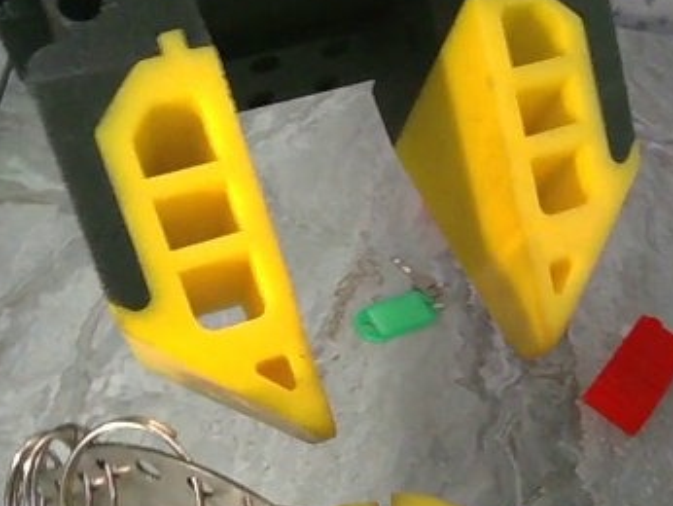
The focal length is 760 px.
Tell me: point <559, 380> or point <195, 111>, which is nearer the camera?
Point <195, 111>
What is the distance between the camera and point <430, 411> in inches? No need to be exact.
15 inches
Guess how far point <354, 90> is from the lens. Measure in inches. No need to be exact.
21 inches
What's the camera depth reading for point <584, 183> in inches? No need to be exact.
5 inches
Point <109, 450> vs point <106, 109>: is the first one nearer the camera? Return a boolean.
False
